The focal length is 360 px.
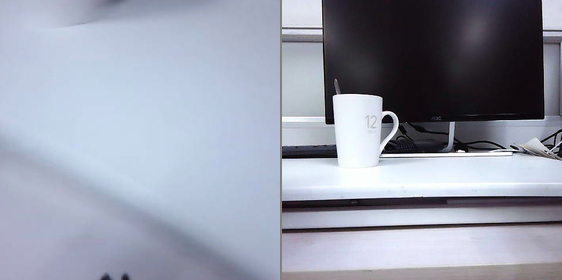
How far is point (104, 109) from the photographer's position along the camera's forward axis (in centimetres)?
25.7

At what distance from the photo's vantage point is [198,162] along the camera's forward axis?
0.209 metres

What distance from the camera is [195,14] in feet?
1.209

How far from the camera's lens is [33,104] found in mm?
270

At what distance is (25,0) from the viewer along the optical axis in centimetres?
44.2

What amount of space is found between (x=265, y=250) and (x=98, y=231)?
82 mm

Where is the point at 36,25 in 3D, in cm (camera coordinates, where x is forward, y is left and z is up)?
(38.3, 10.8, 12.0)

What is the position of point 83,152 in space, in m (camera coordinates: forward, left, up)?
(0.224, 0.035, -0.008)

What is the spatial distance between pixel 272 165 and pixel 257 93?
7.2 cm

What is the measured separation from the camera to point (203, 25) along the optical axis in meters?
0.349

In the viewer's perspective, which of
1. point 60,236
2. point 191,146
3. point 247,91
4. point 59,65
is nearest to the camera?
point 60,236

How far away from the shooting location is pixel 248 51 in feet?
0.989

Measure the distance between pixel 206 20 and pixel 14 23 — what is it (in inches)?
7.96

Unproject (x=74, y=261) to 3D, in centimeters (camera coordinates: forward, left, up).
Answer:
(17.7, 3.2, -5.9)

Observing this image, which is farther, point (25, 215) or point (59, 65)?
point (59, 65)

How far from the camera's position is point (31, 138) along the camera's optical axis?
0.785 feet

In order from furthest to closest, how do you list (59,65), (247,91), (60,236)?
(59,65), (247,91), (60,236)

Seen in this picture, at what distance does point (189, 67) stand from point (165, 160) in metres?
0.108

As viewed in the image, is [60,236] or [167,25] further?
[167,25]

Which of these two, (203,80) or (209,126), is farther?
(203,80)

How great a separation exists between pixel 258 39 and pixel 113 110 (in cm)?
15.4

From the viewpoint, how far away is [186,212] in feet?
0.598
